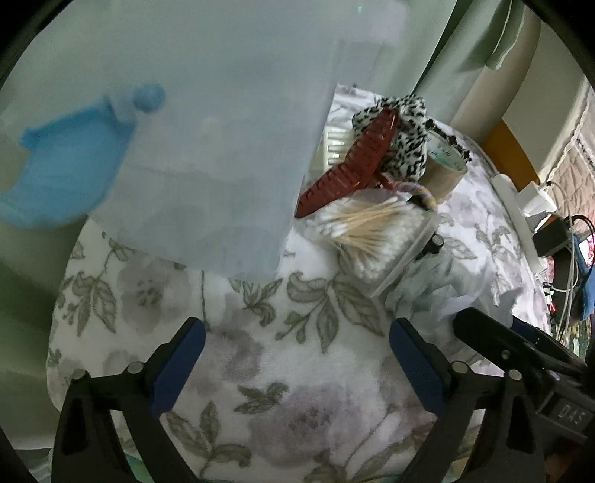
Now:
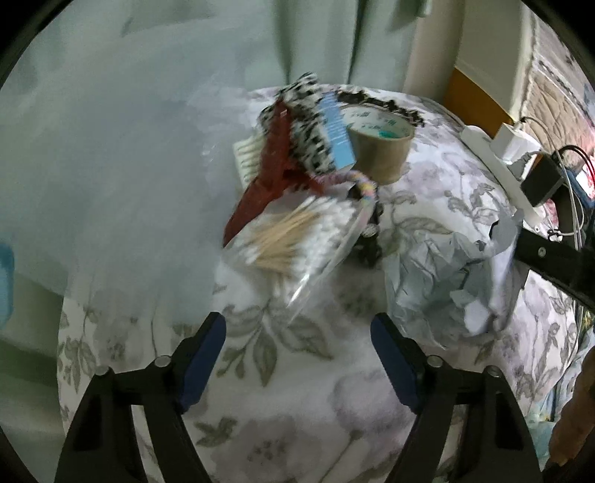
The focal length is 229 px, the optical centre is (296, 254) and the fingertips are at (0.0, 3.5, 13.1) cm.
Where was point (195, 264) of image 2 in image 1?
[267, 225]
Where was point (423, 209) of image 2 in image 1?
[458, 233]
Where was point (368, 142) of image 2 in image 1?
[432, 165]
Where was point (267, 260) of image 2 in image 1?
[349, 238]
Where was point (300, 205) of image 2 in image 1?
[386, 200]
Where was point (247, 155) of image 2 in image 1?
[336, 141]
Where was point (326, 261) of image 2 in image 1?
[402, 252]
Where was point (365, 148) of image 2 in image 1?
[427, 169]
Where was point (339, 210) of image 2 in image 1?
[415, 214]
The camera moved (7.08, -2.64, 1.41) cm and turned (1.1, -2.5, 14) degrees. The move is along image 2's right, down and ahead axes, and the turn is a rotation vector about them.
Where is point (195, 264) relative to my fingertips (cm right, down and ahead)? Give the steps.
Match in image 1: (267, 225)
Lens distortion: too large to triangulate
Estimated depth: about 20.5 cm
Right of the camera: about -9.7 cm
Down from the camera: about 1.0 cm
Offset = (right, down, depth) - fingertips = (-9.7, 1.0, 20.5) - (0.0, 3.5, 13.1) = (-9.7, -2.5, 7.4) cm
Between the fingers? no
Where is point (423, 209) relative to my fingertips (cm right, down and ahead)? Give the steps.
Match in image 1: (458, 233)
Lens distortion: too large to triangulate
Estimated depth: about 22.7 cm
Right of the camera: about 14.4 cm
Down from the camera: about -5.0 cm
Offset = (right, down, depth) - fingertips = (14.4, -5.0, 22.7) - (0.0, 3.5, 13.1) = (14.4, -8.5, 9.6) cm
Between the fingers? no
